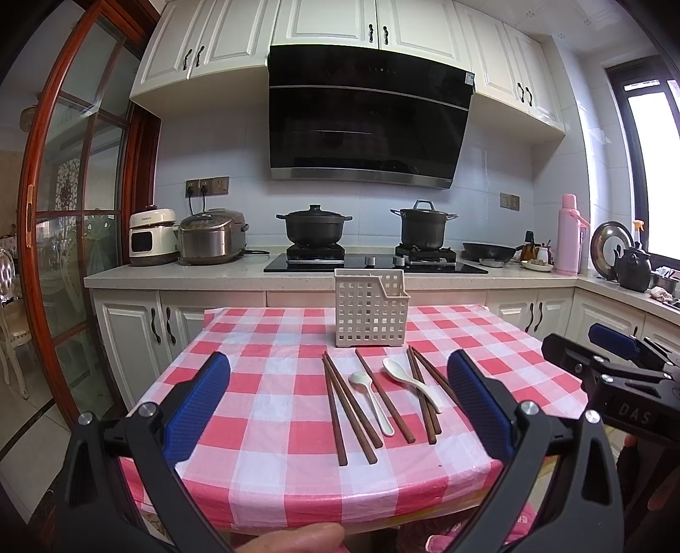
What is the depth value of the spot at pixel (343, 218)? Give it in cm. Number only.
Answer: 98.8
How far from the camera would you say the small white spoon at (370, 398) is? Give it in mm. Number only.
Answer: 342
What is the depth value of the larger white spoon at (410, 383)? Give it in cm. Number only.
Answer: 36.4
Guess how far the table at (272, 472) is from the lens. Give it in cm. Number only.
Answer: 21.4
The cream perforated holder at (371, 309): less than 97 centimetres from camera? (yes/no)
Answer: yes
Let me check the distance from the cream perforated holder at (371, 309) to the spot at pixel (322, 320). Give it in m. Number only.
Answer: 0.204
